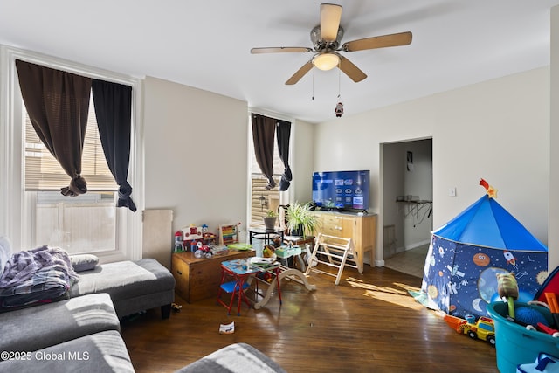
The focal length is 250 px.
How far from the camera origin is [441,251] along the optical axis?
2.58 meters

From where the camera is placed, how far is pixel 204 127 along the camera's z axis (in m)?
3.44

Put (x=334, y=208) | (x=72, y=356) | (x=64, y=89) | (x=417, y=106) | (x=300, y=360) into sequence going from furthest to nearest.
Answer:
1. (x=334, y=208)
2. (x=417, y=106)
3. (x=64, y=89)
4. (x=300, y=360)
5. (x=72, y=356)

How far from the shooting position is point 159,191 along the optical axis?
3.07 meters

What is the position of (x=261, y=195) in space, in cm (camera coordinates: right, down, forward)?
(-31, 15, 432)

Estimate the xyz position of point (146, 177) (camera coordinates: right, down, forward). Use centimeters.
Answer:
(-158, -10, 297)

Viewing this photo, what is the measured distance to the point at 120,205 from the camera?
112 inches

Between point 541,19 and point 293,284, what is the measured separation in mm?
3439

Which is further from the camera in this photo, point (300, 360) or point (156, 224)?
point (156, 224)

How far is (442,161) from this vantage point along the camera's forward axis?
3.38m

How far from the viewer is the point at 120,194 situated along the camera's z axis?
281 cm

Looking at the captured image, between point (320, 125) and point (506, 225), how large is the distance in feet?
11.0

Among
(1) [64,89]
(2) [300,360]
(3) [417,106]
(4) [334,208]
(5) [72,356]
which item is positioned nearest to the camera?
(5) [72,356]

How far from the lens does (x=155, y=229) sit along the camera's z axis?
3006mm

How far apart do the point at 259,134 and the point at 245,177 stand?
2.61 feet

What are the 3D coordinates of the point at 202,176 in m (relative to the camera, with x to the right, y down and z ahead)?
(-1.05, -0.13, 3.42)

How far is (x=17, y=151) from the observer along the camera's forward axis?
92.7 inches

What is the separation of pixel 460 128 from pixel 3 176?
4.95m

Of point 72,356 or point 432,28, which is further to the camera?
point 432,28

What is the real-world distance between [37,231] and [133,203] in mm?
852

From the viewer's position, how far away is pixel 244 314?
8.16 ft

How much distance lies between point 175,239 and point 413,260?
153 inches

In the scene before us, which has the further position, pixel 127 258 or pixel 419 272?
pixel 419 272
